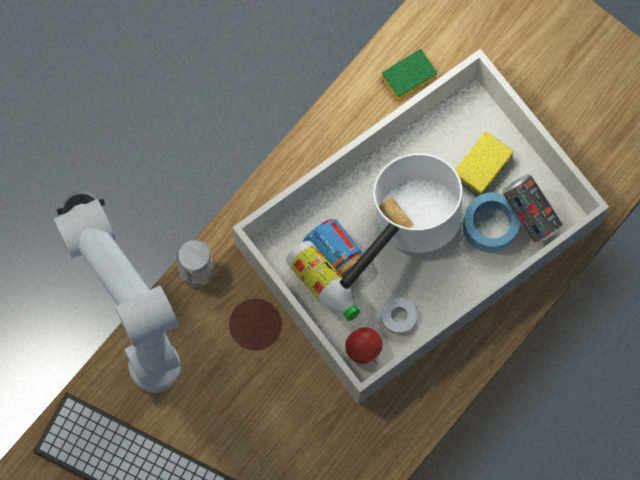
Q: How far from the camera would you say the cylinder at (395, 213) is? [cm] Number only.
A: 449
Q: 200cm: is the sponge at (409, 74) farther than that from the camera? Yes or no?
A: Yes.
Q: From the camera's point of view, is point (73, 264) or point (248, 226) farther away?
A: point (73, 264)
